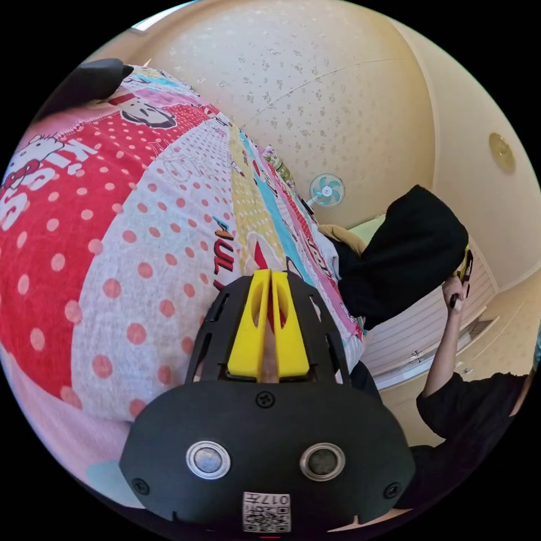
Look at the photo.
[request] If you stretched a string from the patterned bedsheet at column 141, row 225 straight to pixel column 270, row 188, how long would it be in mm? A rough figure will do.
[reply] 627 mm
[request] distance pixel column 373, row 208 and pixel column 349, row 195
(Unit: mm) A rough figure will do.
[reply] 700 mm
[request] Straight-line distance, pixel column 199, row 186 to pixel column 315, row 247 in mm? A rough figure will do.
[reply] 704 mm
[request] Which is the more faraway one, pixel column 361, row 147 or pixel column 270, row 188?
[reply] pixel column 361, row 147
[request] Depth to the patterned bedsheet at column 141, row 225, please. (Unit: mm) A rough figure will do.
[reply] 81 mm
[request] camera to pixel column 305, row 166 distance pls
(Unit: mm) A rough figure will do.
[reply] 1580 mm
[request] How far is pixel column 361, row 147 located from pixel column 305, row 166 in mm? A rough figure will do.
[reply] 826 mm
